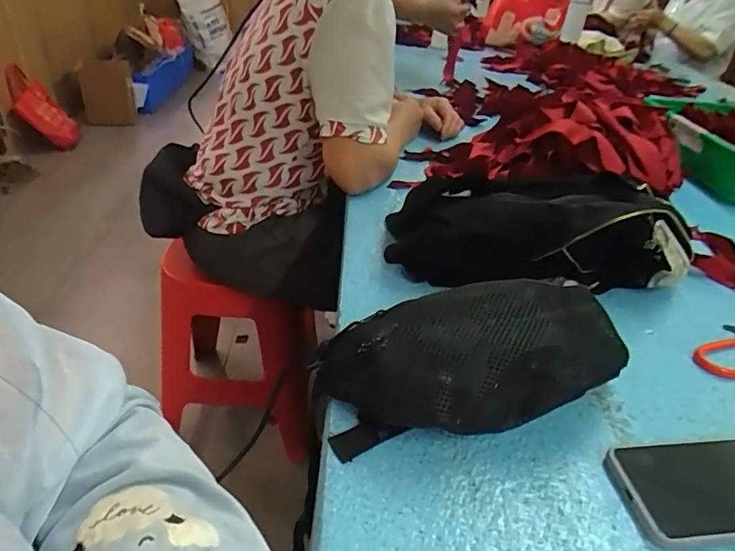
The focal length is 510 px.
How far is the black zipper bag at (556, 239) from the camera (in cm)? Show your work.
Opposite edges: (384, 249), (691, 243)
Real size ~ 37.3 cm
Size in pixels = sqrt((691 - 384)**2 + (249 - 243)**2) = 307 px
Depth = focal length * real size / size in pixels = 510 * 37.3 / 307 = 62.0 cm
